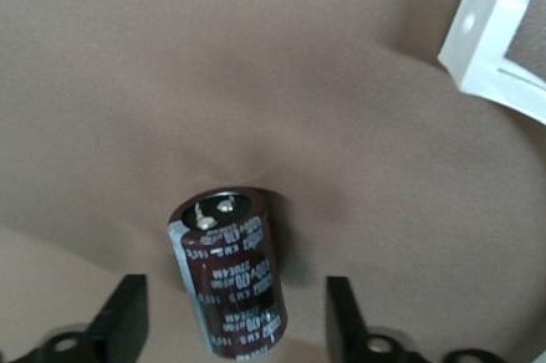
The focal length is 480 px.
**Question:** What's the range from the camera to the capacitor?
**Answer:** That's 0.140 m.

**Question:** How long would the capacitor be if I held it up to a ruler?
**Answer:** Estimated 0.054 m.

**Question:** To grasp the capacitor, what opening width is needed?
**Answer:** My estimate is 0.028 m.

